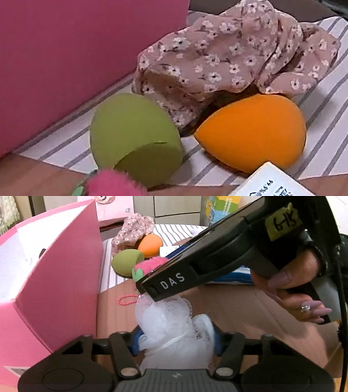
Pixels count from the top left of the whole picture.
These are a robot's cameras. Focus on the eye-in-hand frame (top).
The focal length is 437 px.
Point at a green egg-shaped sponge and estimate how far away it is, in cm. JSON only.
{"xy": [134, 140], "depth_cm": 18.2}
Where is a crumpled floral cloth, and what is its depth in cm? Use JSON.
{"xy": [233, 58], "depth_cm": 18.8}
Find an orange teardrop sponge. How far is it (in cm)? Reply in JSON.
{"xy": [253, 131], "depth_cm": 19.2}
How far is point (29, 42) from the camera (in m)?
0.19
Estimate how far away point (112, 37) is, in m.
0.24
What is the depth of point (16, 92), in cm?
20.1
